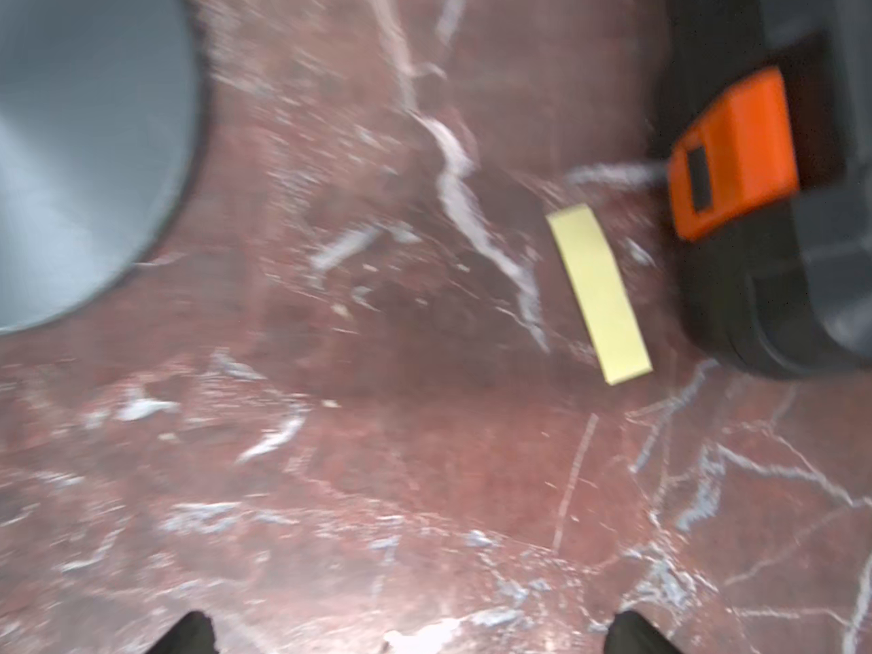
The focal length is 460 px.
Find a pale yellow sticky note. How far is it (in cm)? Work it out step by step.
Location: (580, 236)
Opposite edges: (570, 208), (630, 378)
Size in the image = √((630 − 570)² + (378 − 208)²) = 180 px
True size ≈ 7.7 cm
Distance from the camera = focal length × true size / size in the image = 460 × 7.7 / 180 = 19.7 cm
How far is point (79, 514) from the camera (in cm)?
20.7
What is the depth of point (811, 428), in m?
0.205
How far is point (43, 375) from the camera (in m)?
0.210
